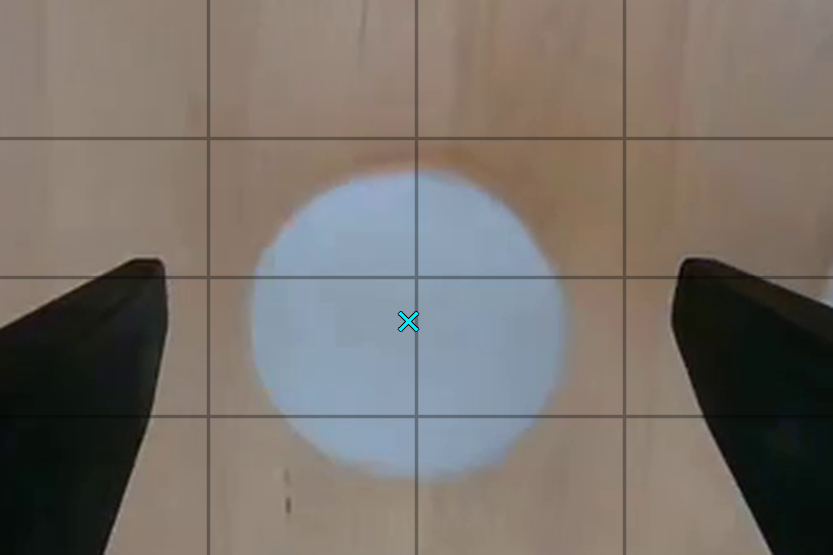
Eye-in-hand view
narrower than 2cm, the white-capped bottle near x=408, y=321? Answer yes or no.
no
